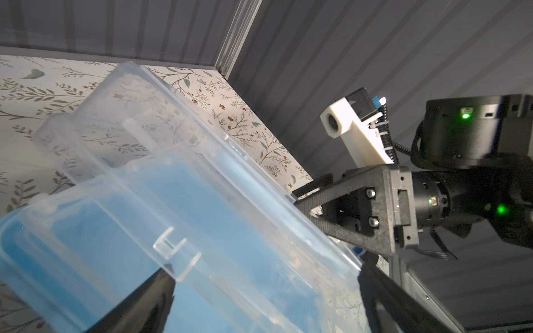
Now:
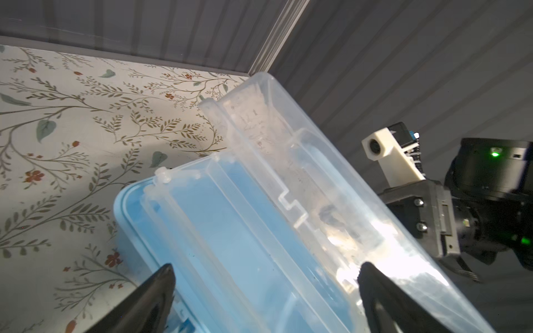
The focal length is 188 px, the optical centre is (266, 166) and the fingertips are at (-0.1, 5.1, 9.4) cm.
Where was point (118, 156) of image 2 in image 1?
[50, 169]
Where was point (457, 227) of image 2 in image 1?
[421, 210]
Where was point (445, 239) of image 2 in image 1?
[403, 230]
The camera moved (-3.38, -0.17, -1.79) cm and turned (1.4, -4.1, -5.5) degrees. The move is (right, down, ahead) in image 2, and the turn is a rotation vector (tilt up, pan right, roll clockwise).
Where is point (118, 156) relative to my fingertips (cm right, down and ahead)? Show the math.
Match in image 1: (50, 169)
Lens distortion: small
Without the rotation = (50, 169) rotated by (-1.4, 4.1, 5.5) degrees = (79, 155)
Parallax in x = 79 - 118 = -39 px
Pixels from centre = 79 - 266 = -187 px
Depth = (focal length * move right - pixels from centre * move ahead) / parallax = (188 * (-3.38) - (-187) * (-1.79)) / (-39) = (-635.44 - 334.73) / (-39) = -970.17 / (-39) = 24.9 cm
Right of the camera ~ -19.7 cm
Down from the camera ~ -1.2 cm
Offset = (right, down, depth) - fingertips = (-19.7, -1.2, 24.9) - (-0.1, 5.1, 9.4) = (-19.6, -6.3, 15.5) cm
Between the fingers? no
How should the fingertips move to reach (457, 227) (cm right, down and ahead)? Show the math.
Match in image 1: (421, 210)
Lens distortion: small
Without the rotation = (421, 210) rotated by (-1.4, 4.1, 5.5) degrees = (441, 234)
Parallax in x = 441 - 457 = -16 px
Pixels from centre = 441 - 266 = 175 px
Depth = (focal length * move right - pixels from centre * move ahead) / parallax = (188 * (-3.38) - 175 * (-1.79)) / (-16) = (-635.44 - (-313.25)) / (-16) = -322.19 / (-16) = 20.1 cm
Right of the camera ~ 20.5 cm
Down from the camera ~ 6.2 cm
Offset = (right, down, depth) - fingertips = (20.5, 6.2, 20.1) - (-0.1, 5.1, 9.4) = (20.6, 1.1, 10.7) cm
Between the fingers? no
